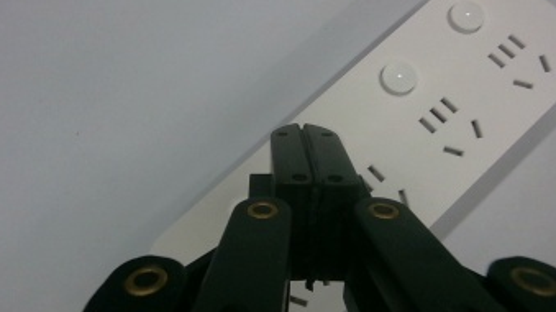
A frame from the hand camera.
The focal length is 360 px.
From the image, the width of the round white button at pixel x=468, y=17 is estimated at 14 mm.
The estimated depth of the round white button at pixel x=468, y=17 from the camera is 151 mm.
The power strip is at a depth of 144 mm.
